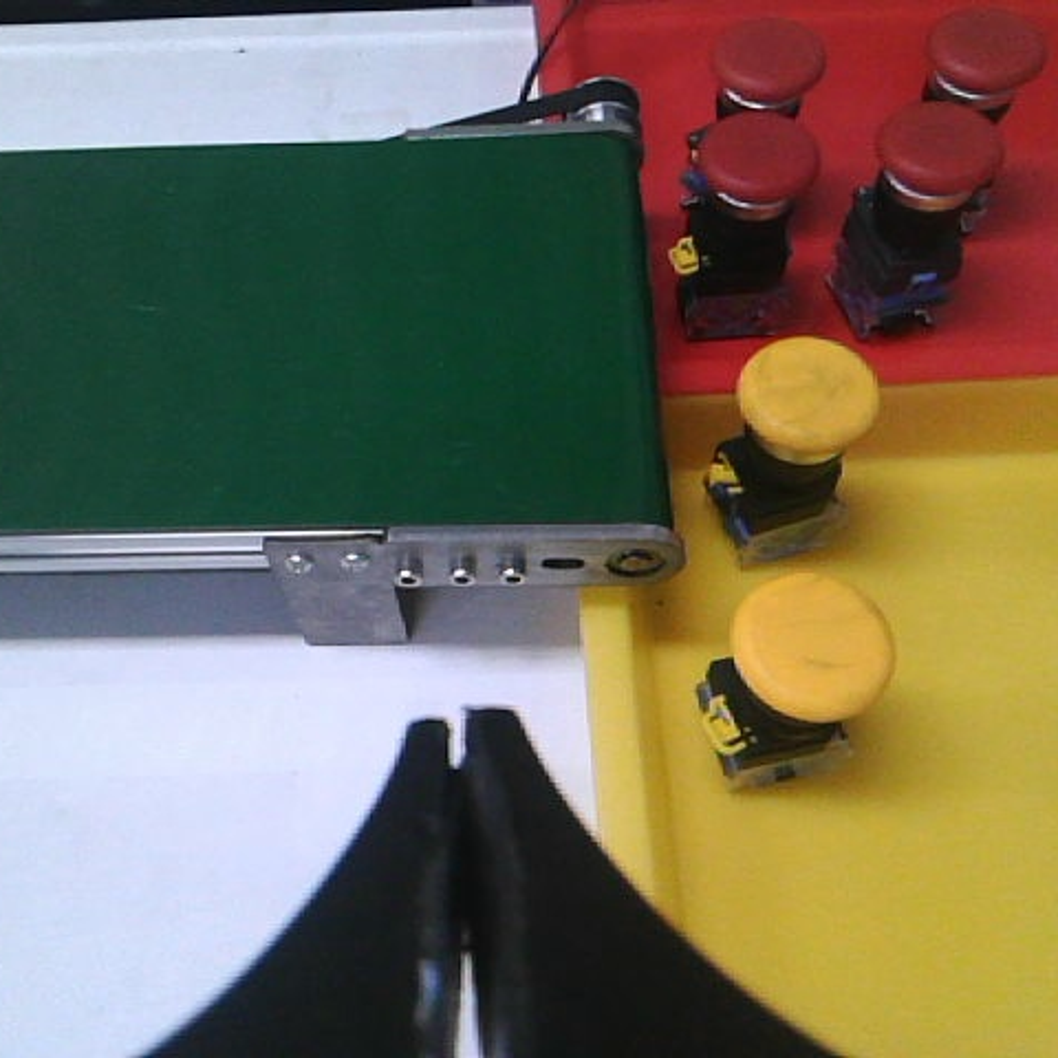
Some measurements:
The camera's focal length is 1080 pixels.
Compared with panning left, does panning the camera right carry less or more chance of the yellow tray at (953, 893) blocking the middle of the view? More.
Pushing the yellow tray at (953, 893) from its right side in the image, would it travel toward the middle or the edge of the photo? The middle.
